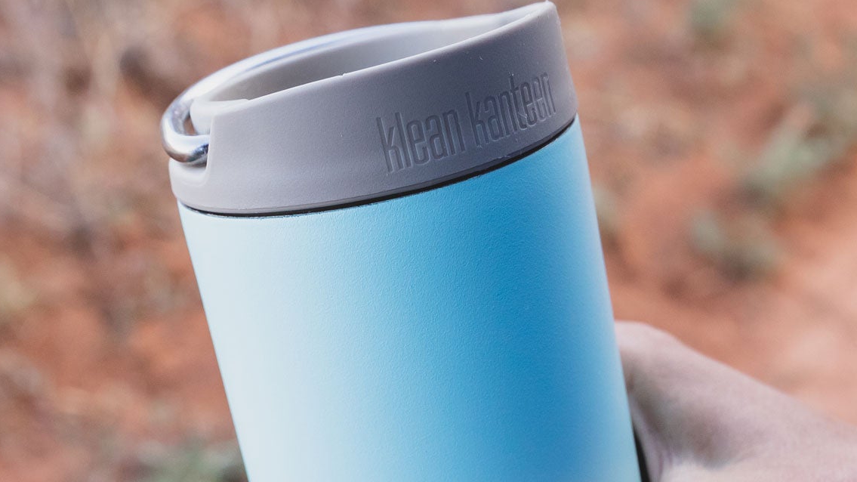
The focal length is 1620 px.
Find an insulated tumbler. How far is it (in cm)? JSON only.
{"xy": [411, 319], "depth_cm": 31.5}
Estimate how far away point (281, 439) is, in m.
0.335
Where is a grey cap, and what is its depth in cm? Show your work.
Position in the image: (369, 114)
Endpoints: (172, 159), (566, 66)
Size in the image = √((566 - 172)² + (159 - 66)²) = 405 px
True size ≈ 7.8 cm
Depth = focal length × true size / size in the image = 1620 × 7.8 / 405 = 31.2 cm
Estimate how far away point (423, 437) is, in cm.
32.4
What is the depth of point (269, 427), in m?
0.335
